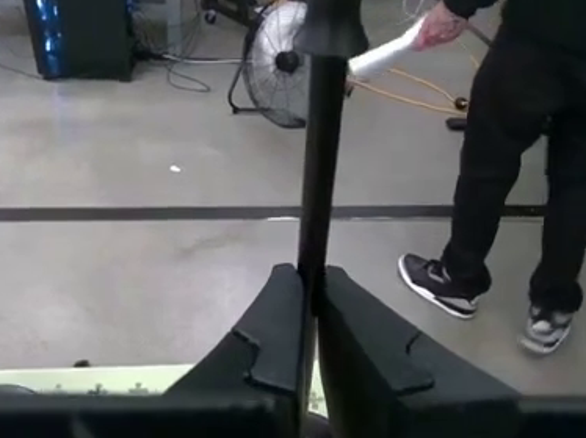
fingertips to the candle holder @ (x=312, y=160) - 0.033 m
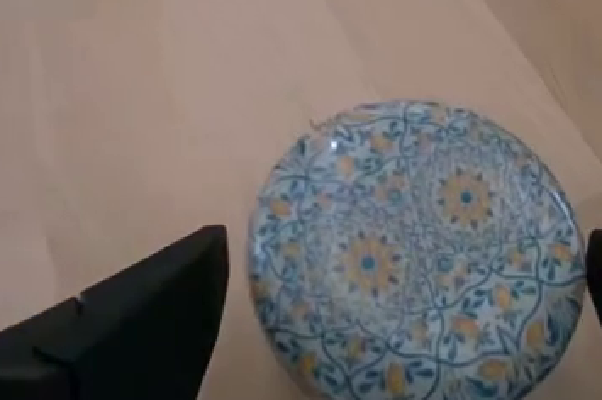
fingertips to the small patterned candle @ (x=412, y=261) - 0.009 m
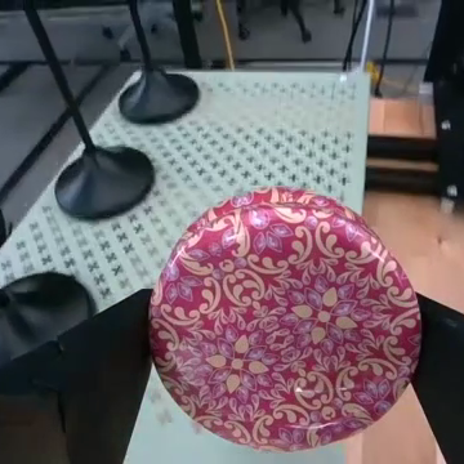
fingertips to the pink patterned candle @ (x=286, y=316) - 0.021 m
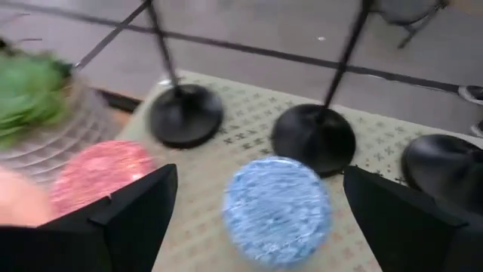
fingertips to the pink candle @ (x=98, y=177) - 0.107 m
